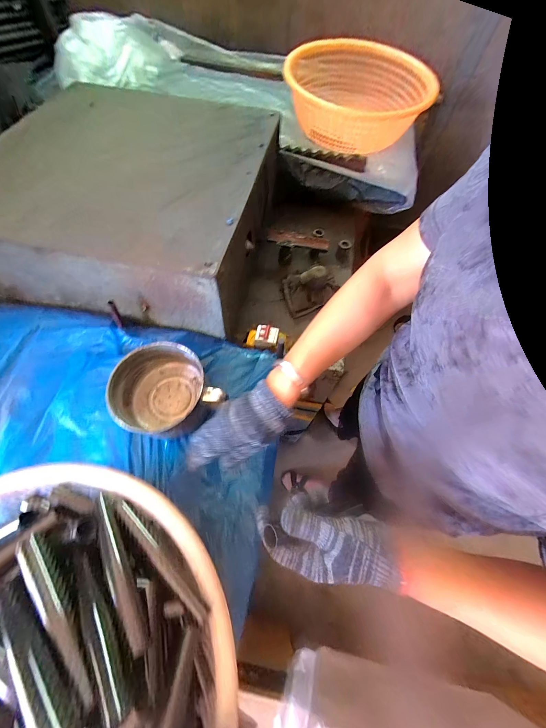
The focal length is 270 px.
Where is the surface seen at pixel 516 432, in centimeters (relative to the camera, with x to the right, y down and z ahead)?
(17.1, 4.8, 18.9)

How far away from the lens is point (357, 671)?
69.4cm

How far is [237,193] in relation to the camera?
1.642 ft

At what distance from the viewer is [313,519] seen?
0.900ft

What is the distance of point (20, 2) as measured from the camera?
70.7 cm

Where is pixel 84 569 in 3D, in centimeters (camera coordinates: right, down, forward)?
(-18.0, 19.6, 25.7)

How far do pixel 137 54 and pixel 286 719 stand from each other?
1.792m

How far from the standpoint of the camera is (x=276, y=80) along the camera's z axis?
0.901m

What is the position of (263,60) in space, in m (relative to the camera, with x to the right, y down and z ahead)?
(-0.034, -1.064, 0.943)

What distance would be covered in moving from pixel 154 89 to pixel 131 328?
92.1 cm

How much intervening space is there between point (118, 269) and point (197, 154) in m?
0.299

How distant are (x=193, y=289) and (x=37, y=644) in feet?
1.371

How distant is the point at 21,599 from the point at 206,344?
389 mm

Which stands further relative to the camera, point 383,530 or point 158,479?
point 158,479

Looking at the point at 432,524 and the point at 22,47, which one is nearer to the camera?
the point at 432,524

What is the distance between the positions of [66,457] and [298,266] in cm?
66.0

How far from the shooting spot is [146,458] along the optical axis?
431 millimetres

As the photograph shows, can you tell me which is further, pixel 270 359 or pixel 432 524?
pixel 270 359

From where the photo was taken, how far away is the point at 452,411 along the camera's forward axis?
0.228 m

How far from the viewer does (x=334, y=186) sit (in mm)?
760

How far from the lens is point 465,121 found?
0.941m

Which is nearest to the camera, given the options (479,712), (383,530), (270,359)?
(383,530)

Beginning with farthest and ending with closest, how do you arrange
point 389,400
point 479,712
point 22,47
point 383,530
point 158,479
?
point 22,47 → point 479,712 → point 158,479 → point 389,400 → point 383,530
